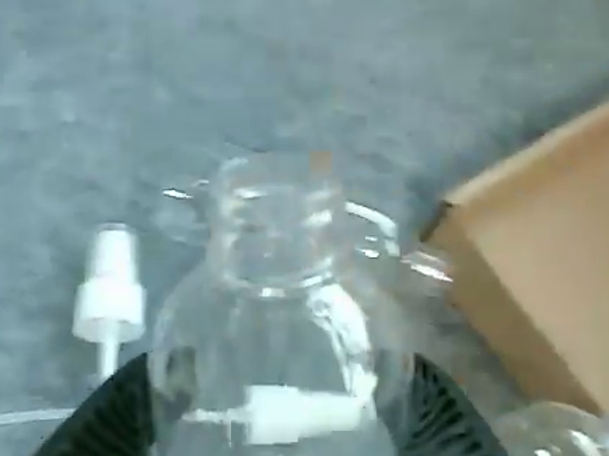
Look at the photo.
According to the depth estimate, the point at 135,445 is 9.4 centimeters from the camera.
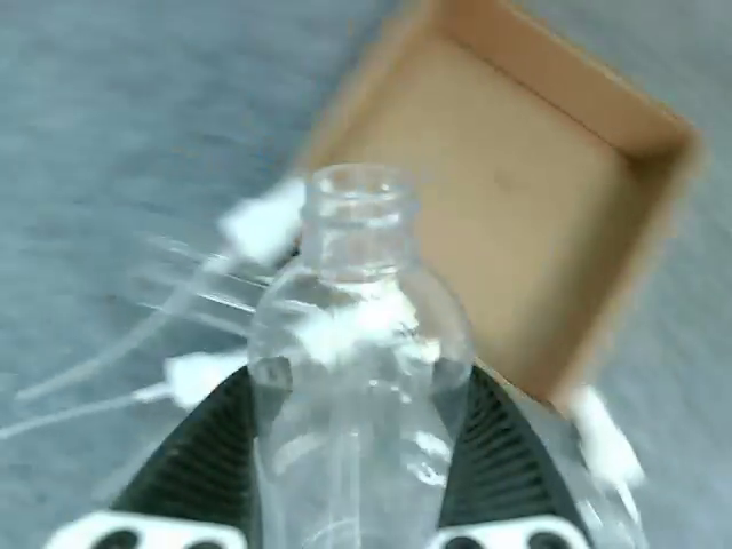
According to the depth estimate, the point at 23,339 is 24.2 centimeters from the camera.
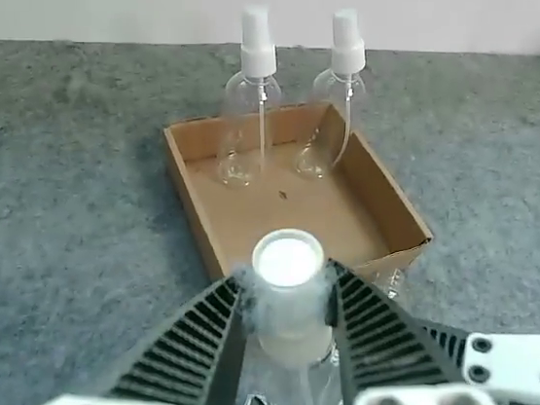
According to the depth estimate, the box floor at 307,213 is 33.0 centimeters from the camera.
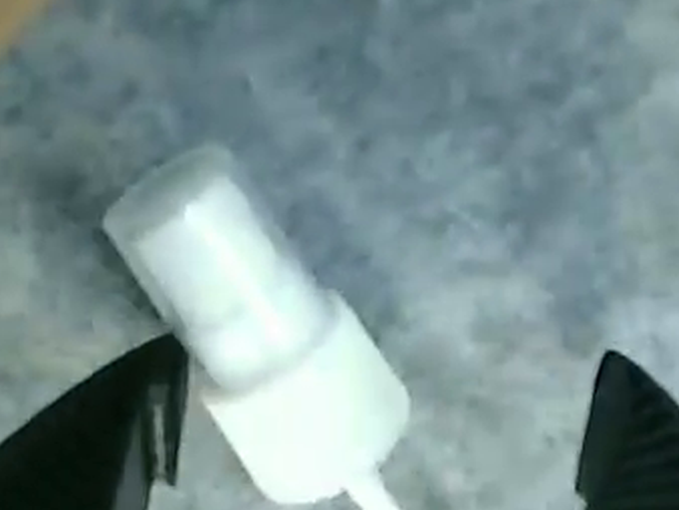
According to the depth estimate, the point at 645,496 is 9.8 centimeters from the camera.
